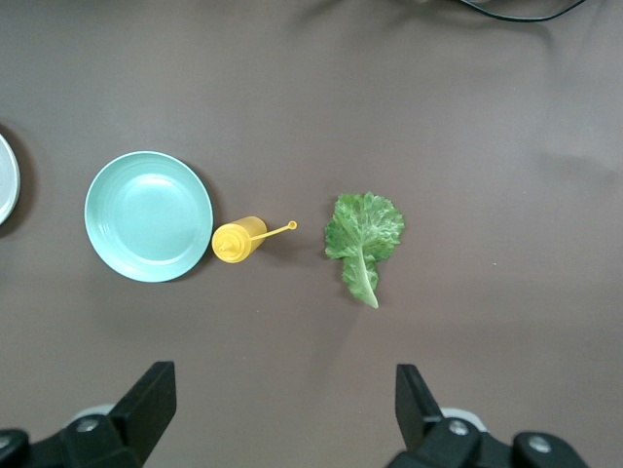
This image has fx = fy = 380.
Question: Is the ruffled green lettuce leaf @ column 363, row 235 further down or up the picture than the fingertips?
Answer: up

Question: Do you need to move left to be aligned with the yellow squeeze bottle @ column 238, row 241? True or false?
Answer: true

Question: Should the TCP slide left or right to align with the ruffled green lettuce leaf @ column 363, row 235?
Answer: right

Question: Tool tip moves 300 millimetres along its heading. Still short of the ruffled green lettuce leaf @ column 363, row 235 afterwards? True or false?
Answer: true

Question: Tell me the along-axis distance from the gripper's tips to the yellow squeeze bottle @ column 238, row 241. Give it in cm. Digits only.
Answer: 28.4

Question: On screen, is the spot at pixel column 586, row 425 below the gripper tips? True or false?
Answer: true

